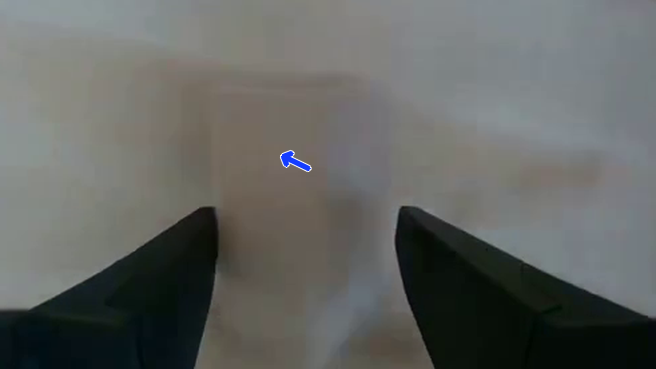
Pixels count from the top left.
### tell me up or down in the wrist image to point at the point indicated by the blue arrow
up

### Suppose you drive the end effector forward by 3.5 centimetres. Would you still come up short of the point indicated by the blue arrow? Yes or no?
no

